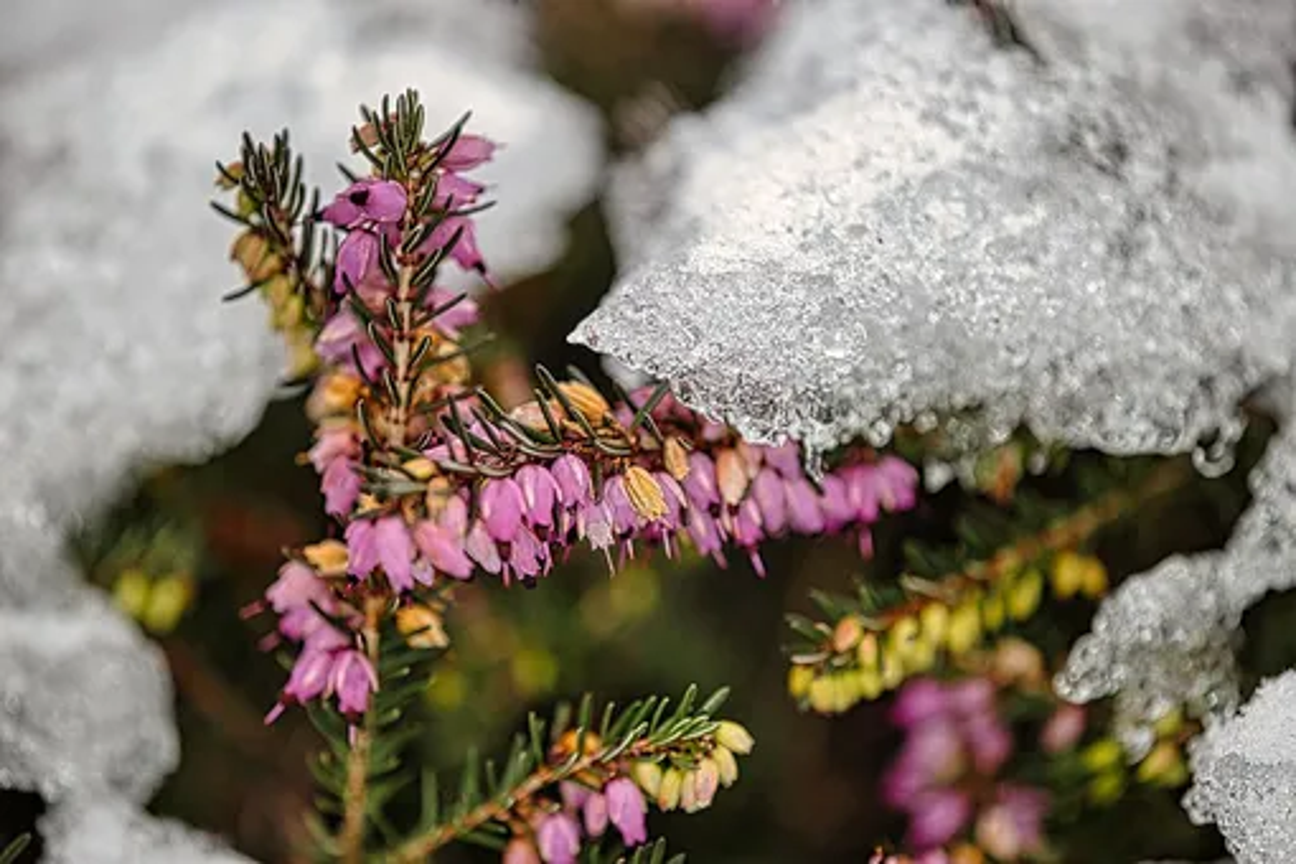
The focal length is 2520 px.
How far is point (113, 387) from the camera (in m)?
0.219
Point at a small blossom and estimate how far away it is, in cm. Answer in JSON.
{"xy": [367, 204], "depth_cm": 17.1}
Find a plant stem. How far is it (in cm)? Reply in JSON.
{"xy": [1050, 537], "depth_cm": 20.6}
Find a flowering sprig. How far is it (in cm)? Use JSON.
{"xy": [481, 451], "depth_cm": 17.3}
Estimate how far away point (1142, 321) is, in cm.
19.3
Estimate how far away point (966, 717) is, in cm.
21.9
